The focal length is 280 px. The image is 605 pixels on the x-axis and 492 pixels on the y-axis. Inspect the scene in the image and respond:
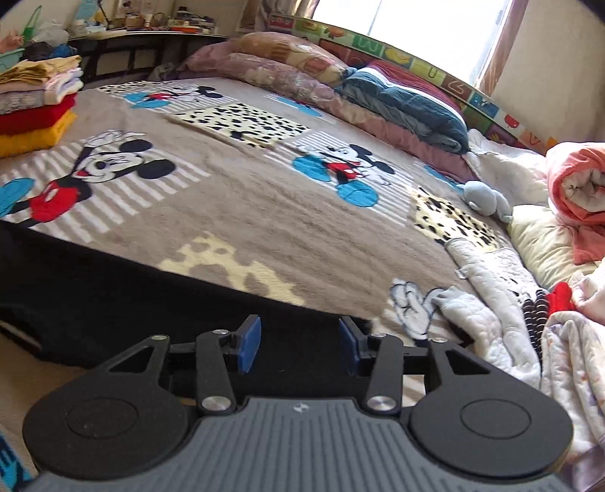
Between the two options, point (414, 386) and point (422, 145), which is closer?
point (414, 386)

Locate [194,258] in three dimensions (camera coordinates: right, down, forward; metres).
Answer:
(-0.108, 0.004, 0.279)

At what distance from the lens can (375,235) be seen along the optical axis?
1.363 feet

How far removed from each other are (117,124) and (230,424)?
2.114 ft

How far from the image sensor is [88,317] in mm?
181

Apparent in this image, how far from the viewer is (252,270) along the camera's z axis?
0.293 m

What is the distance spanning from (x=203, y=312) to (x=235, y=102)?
0.773 metres

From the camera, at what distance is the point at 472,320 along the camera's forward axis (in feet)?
0.958

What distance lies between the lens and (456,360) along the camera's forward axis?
75 millimetres

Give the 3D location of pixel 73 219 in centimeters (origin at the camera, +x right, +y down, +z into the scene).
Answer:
(-26.6, -4.2, 25.1)

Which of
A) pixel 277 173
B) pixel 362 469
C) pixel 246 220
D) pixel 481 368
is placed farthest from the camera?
pixel 277 173

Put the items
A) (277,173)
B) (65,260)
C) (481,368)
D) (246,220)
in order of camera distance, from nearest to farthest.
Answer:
(481,368), (65,260), (246,220), (277,173)

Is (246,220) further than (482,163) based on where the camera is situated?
No

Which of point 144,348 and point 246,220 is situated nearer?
point 144,348

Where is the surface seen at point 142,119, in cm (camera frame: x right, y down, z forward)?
(-35.7, -31.0, 51.5)

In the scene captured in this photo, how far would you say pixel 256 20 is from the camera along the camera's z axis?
1.218 meters

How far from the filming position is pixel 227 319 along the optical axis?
231mm

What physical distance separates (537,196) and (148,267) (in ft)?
3.589

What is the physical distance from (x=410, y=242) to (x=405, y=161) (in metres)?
0.506

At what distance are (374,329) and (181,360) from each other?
23.4 cm

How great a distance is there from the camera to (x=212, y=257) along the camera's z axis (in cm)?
28.9

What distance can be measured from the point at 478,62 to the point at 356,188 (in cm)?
132.6

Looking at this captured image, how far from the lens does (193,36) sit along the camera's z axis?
141.2 cm
